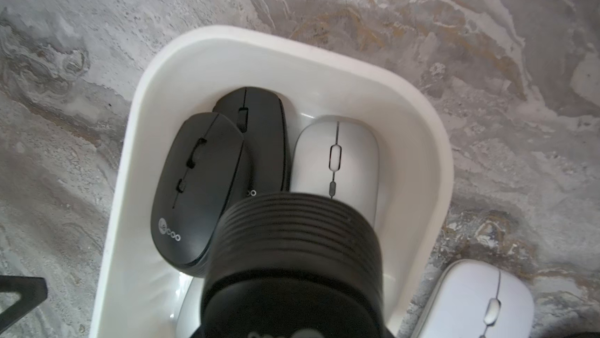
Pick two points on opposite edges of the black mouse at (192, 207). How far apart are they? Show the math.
Physical size: about 8.4 cm
Edges: (169, 263), (229, 120)
Apparent size = sqrt((229 - 169)^2 + (263 - 120)^2) = 155 px
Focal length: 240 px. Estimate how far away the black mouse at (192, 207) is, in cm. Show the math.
Depth = focal length * physical size / apparent size = 240 * 8.4 / 155 = 13.0 cm
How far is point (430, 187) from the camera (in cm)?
10.7
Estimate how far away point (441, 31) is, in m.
0.153
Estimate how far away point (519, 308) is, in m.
0.143
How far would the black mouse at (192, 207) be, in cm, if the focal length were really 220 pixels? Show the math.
Depth = focal length * physical size / apparent size = 220 * 8.4 / 155 = 11.9 cm
